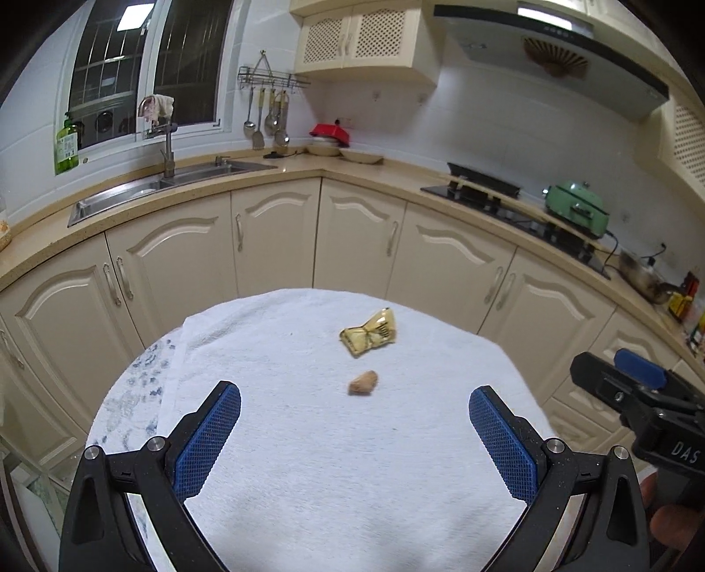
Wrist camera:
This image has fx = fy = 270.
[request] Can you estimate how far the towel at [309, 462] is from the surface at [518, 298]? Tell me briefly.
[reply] That's roughly 36.1 inches.
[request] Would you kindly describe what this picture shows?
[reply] It shows a kitchen with a cloth-covered table holding a shiny wrapped item and a small brownish lump, with gripper fingers visible at the edges.
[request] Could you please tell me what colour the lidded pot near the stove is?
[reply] Green.
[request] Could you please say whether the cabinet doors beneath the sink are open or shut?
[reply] The cabinet doors beneath the sink are shut.
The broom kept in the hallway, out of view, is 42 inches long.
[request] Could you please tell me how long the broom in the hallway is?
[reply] The broom in the hallway is 42 inches long.
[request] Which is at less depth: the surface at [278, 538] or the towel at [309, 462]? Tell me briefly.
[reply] The surface at [278, 538] is the nearer one.
